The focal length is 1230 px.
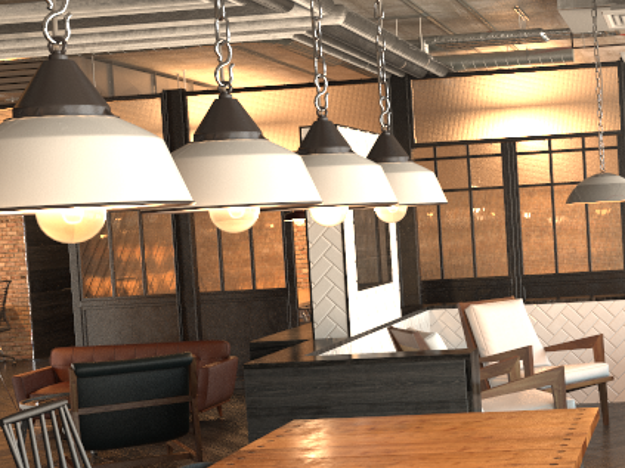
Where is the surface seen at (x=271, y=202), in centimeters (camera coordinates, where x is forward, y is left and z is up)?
(243, 7, 6)

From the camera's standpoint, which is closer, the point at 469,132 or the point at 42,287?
the point at 469,132

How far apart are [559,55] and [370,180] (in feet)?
26.4

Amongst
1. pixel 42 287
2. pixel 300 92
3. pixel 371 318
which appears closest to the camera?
pixel 371 318

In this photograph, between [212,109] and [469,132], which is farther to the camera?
[469,132]

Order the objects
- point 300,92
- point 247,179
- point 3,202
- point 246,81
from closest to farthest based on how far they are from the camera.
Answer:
point 3,202 → point 247,179 → point 300,92 → point 246,81

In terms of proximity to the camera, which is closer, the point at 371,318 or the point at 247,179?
the point at 247,179

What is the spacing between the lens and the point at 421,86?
10.4 m

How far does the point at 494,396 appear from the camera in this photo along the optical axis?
6718 mm

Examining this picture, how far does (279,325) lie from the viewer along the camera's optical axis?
1197 centimetres

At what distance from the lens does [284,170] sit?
2.48 metres

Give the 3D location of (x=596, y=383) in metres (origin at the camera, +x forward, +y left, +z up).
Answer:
(8.17, -1.93, -1.02)

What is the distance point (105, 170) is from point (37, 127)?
0.38 ft

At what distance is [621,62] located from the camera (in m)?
9.89

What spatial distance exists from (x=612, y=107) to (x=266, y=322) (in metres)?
4.00

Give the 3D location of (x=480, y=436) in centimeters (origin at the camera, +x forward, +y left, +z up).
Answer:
(399, -55, -66)

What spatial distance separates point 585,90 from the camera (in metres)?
10.0

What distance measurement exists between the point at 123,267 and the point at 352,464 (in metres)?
8.90

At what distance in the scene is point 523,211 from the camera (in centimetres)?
1125

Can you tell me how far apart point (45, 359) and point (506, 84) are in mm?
8668

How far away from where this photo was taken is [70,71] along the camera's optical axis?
75.8 inches

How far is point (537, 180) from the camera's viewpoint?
11.2 m

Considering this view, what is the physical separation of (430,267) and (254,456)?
7.64 m
